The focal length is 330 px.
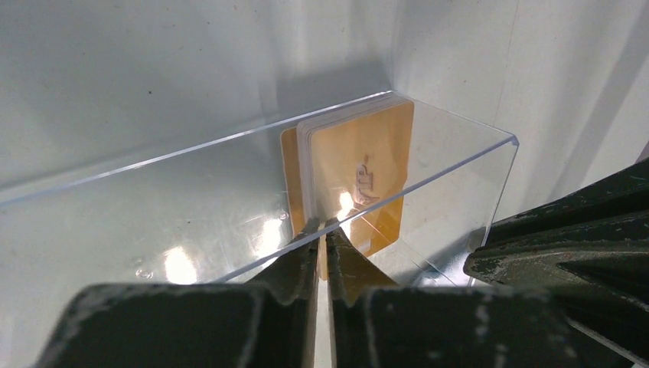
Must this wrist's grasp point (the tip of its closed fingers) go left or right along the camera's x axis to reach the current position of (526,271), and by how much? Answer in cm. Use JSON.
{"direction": "right", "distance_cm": 7.9}

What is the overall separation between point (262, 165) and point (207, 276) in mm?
58

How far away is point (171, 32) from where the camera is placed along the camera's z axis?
9.6 centimetres

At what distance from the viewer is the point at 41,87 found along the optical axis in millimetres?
86

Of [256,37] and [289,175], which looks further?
[289,175]

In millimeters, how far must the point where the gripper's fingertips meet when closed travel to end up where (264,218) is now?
28

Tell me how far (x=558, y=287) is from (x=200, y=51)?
0.505 ft

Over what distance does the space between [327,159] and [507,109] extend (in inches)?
5.93

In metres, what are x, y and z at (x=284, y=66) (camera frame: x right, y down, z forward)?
(-0.016, -0.043, 0.121)

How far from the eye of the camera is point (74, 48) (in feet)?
0.283

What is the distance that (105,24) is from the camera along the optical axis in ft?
0.287

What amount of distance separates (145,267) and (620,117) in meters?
0.475

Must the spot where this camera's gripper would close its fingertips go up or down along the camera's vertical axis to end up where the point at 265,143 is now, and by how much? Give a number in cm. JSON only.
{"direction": "up", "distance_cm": 3.5}

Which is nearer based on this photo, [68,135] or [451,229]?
[68,135]

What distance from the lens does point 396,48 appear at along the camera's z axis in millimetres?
145

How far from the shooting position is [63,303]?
119 mm

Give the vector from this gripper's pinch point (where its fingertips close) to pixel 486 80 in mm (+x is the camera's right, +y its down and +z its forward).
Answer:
(96, -81, 45)

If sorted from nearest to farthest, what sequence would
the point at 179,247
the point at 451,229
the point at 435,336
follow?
the point at 435,336 → the point at 179,247 → the point at 451,229

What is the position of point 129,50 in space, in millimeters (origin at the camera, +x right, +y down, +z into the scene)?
(-56, -38, 93)

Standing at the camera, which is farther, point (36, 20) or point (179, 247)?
point (179, 247)

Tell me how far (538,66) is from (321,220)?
183mm

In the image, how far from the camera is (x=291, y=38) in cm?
11.7

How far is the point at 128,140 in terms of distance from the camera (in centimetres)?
10.4

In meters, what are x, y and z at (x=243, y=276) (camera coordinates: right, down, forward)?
(-0.041, 0.045, 0.163)

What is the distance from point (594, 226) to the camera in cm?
11.1

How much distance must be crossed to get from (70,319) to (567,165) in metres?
0.423

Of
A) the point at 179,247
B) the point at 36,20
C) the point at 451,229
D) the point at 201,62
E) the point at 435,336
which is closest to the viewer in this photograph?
the point at 435,336
